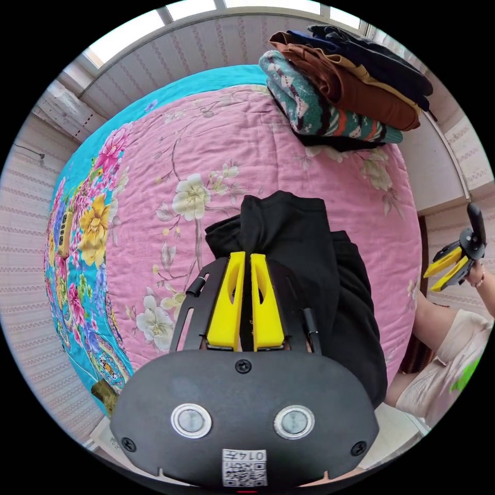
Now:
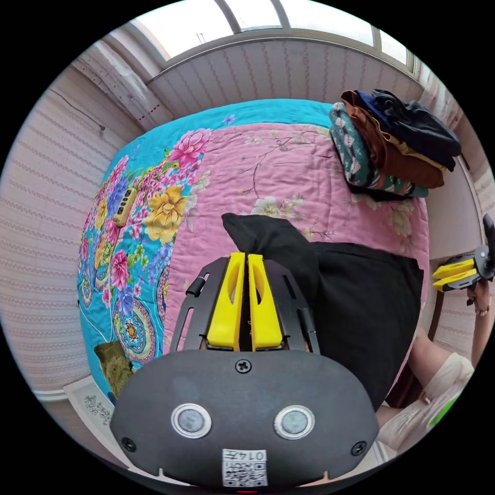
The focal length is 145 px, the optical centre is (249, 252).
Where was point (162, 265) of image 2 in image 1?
[103, 293]
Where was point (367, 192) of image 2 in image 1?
[326, 142]
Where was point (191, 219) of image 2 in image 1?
[115, 230]
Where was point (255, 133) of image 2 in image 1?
[176, 109]
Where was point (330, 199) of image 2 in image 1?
[277, 158]
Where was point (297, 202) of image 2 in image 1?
[229, 172]
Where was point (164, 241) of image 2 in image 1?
[98, 264]
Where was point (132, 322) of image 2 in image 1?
[104, 358]
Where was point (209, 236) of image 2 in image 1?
[134, 247]
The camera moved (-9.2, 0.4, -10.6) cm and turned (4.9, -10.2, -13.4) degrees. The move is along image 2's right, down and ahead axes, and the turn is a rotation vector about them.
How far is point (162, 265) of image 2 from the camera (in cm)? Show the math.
Same point in image 1: (103, 293)
Lens distortion: too large to triangulate
Estimated depth ≈ 46.4 cm
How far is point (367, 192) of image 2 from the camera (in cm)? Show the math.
Same point in image 1: (326, 142)
Lens distortion: too large to triangulate
Estimated depth ≈ 34.0 cm
